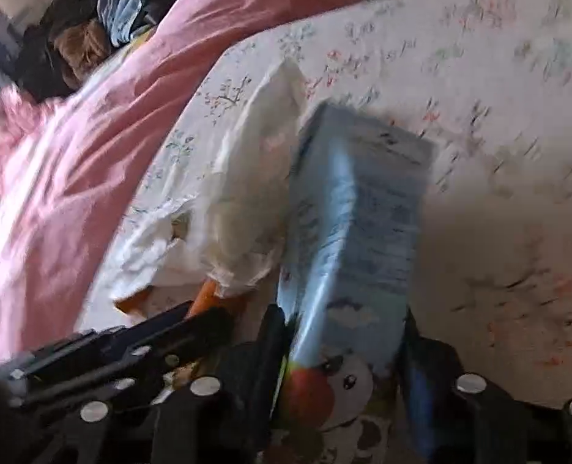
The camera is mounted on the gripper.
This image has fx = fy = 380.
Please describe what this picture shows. A black gripper is positioned around a tall, shiny, pale bluish-grey package with a colourful printed lower part, beside a crumpled whitish item on a pale speckled surface, with pink fabric behind.
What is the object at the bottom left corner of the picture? It is part of a black mechanical gripper with visible metal screws.
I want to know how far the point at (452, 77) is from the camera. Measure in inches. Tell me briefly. 8 inches from the camera.
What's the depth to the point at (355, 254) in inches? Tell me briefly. I'd estimate 4 inches.
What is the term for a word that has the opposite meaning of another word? An antonym
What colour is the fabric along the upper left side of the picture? The fabric is pink.
